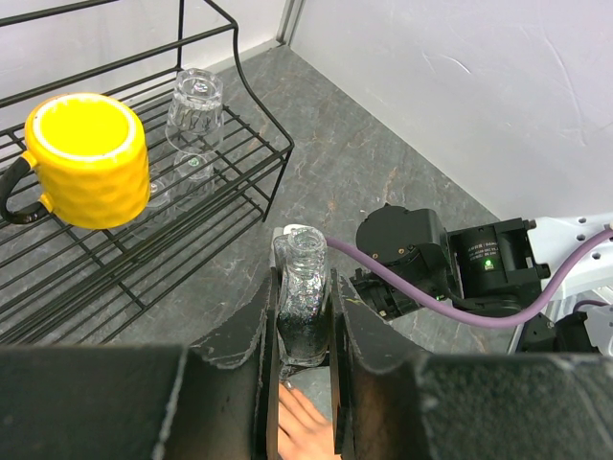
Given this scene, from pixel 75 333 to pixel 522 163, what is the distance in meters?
0.778

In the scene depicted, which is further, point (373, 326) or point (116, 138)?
point (116, 138)

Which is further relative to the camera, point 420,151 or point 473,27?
point 420,151

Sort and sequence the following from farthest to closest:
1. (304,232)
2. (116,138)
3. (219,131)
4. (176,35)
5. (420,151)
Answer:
(420,151)
(176,35)
(219,131)
(116,138)
(304,232)

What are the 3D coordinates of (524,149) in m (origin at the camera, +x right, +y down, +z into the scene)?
(0.402, -0.154, 0.706)

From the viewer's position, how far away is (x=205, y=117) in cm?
39.0

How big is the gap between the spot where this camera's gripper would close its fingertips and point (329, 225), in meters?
0.461

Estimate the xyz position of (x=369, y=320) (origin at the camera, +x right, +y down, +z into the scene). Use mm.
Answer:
(14, 22, 94)

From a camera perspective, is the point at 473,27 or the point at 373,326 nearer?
the point at 373,326

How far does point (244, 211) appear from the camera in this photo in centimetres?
56.5

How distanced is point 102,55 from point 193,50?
17.9 centimetres

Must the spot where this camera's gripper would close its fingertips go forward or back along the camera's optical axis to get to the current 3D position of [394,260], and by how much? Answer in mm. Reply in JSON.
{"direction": "forward", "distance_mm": 145}

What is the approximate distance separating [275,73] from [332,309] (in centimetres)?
74.3

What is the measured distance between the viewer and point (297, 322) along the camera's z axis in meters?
0.119

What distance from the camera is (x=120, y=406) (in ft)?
0.103

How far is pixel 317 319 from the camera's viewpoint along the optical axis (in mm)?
120

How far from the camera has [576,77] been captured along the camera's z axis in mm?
599

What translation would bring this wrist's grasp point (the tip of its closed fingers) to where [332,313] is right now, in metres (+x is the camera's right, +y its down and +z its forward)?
(0.007, 0.004, -0.045)

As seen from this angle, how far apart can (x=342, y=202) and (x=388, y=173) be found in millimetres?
136

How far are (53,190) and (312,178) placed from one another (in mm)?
412

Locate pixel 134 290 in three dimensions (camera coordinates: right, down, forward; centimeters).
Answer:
(-21.5, 7.2, 45.3)

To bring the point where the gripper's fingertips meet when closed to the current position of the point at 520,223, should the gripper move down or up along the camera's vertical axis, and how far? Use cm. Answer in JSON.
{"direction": "up", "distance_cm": 2.5}

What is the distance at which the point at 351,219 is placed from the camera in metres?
0.630

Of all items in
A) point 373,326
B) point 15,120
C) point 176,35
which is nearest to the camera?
point 373,326

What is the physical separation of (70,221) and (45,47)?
10.90 inches

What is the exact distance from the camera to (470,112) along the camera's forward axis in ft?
2.374

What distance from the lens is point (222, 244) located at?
0.526 metres
